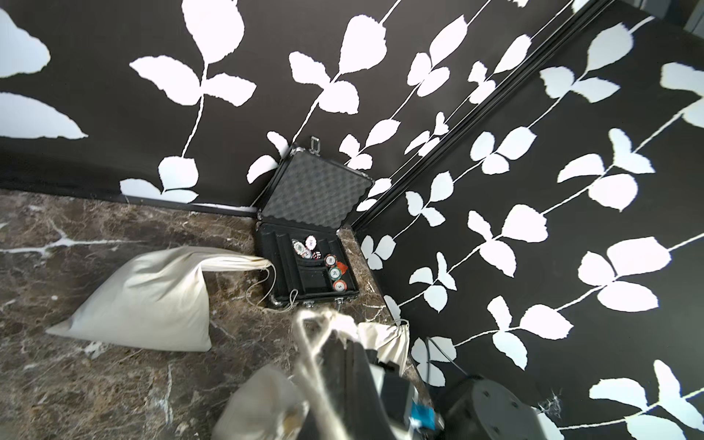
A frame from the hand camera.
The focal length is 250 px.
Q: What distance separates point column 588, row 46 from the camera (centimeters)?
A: The camera is 62.5 cm from point column 588, row 46.
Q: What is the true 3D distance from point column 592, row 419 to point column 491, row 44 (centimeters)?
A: Approximately 84.9 cm.
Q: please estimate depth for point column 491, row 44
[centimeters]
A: Estimated at 59.6 cm.
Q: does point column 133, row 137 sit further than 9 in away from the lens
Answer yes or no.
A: yes
